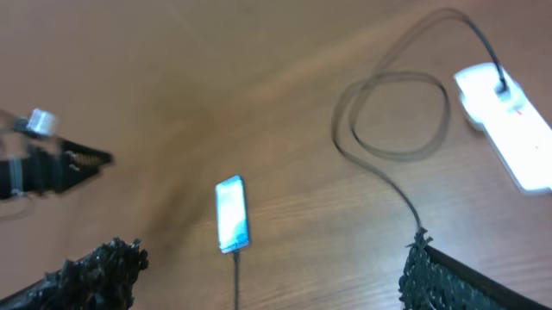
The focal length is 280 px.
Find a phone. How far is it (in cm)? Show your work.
Location: (233, 228)
Endpoints: (228, 179), (235, 251)
Size in pixels = sqrt((235 - 228)**2 + (251 - 179)**2) = 72 px
True size ~ 16.8 cm
Distance from the camera = focal length * true size / size in pixels = 280 * 16.8 / 72 = 65.3 cm
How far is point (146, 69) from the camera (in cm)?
76.0
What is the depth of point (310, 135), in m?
0.610
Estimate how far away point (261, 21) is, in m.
0.653
